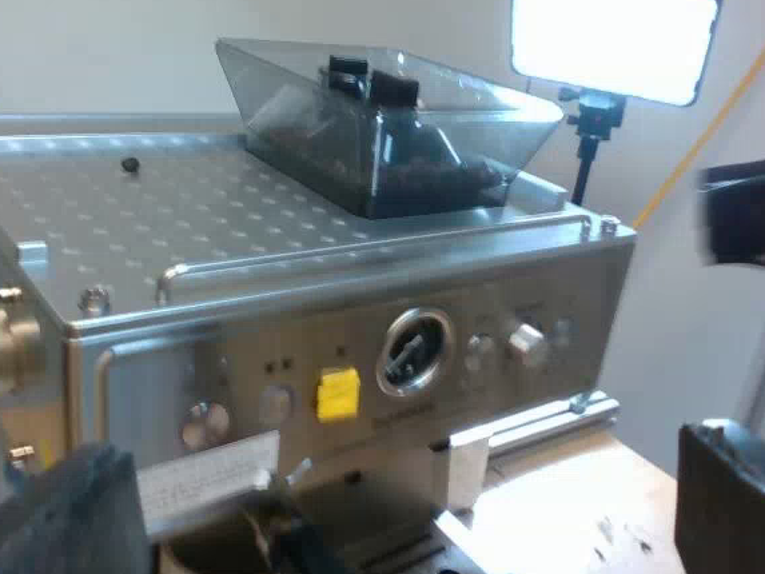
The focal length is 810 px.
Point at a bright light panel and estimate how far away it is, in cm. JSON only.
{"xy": [614, 30], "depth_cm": 101.5}
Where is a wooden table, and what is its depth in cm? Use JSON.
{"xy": [588, 503], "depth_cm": 75.2}
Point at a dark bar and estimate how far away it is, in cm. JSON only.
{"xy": [321, 570], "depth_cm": 35.1}
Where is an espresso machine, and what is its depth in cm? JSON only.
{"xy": [361, 370], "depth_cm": 34.9}
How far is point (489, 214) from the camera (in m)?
0.454
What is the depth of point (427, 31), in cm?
119.7
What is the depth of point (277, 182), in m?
0.449
